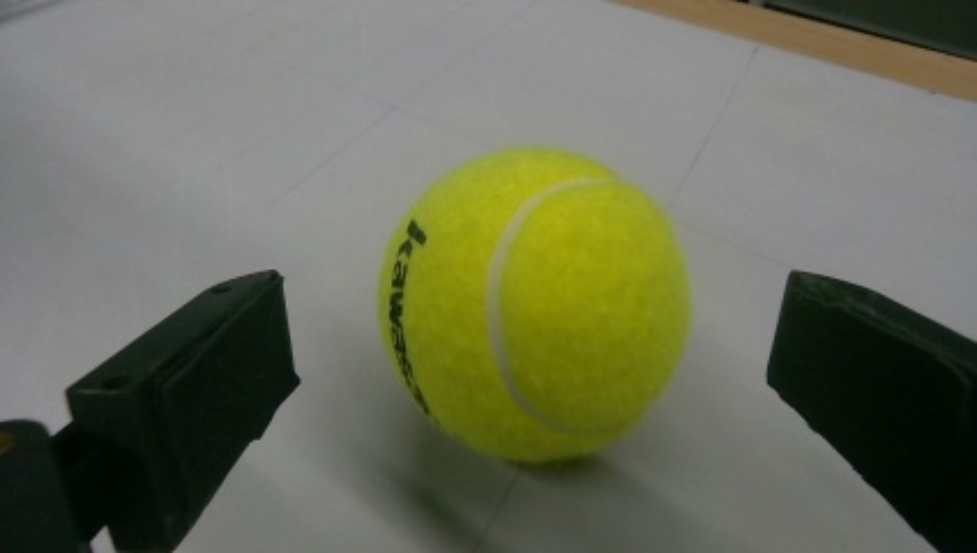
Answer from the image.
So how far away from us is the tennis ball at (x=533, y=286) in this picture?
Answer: 8.1 cm
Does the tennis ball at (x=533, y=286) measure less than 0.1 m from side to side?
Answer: yep
